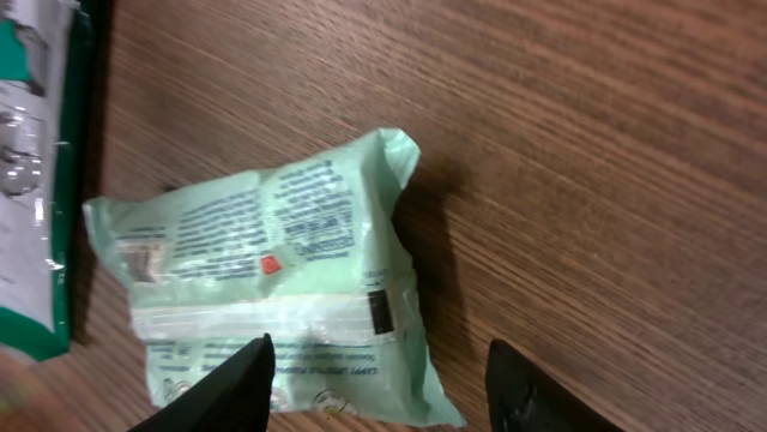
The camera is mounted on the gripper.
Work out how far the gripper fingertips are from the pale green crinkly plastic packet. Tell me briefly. Approximately 4 centimeters.
